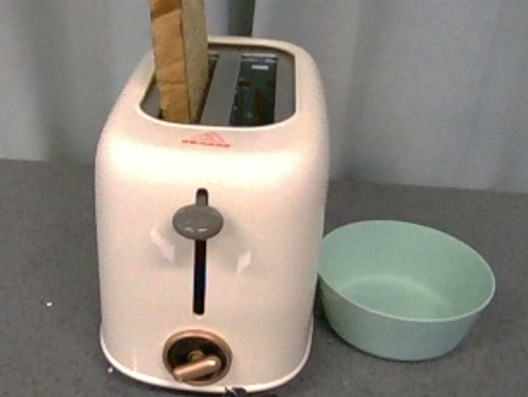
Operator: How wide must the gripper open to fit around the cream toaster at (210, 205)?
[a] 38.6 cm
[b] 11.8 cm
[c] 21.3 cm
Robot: [b] 11.8 cm
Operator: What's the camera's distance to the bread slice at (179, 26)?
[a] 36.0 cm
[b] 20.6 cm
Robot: [a] 36.0 cm
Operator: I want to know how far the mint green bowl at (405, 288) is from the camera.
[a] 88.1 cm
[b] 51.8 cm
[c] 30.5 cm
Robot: [b] 51.8 cm
